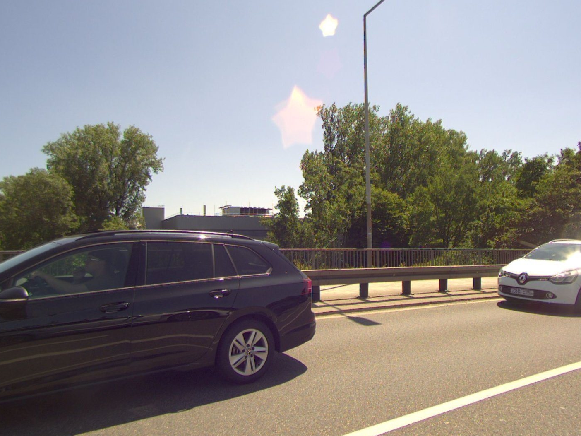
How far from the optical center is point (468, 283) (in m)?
11.5

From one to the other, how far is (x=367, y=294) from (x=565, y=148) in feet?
101

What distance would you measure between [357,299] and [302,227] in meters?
36.7

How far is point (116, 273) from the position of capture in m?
4.01

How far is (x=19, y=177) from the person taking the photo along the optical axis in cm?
7468

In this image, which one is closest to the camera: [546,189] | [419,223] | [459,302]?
[459,302]

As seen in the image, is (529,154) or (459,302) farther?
(529,154)

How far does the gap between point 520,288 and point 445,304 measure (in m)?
1.89

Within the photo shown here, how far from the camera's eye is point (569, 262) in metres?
8.85

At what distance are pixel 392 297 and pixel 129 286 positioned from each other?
6.49m

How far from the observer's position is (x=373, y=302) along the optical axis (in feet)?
27.3

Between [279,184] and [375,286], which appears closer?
[375,286]

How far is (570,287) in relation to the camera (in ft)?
27.7

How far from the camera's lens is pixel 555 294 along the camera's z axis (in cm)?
850

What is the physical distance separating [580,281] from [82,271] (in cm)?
927

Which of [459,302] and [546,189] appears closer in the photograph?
[459,302]

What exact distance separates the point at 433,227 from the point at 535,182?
24414 millimetres

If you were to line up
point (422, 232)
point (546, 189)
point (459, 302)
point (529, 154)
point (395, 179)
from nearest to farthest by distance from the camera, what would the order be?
point (459, 302), point (546, 189), point (529, 154), point (422, 232), point (395, 179)

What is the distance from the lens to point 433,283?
11439 millimetres

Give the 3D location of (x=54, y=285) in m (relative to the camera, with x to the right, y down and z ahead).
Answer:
(-1.84, 0.50, 3.13)

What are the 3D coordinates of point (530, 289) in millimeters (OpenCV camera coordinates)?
(5190, 1479, 8876)

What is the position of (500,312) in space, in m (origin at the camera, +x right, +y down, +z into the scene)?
(3.97, 1.72, 7.74)

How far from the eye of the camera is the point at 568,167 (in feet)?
92.4
